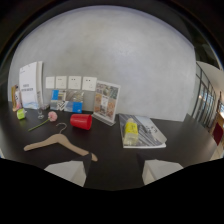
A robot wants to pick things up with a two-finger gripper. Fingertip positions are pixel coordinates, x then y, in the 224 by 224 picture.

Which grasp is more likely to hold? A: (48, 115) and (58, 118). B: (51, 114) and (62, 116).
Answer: A

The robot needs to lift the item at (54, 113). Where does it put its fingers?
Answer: [[47, 116], [59, 118]]

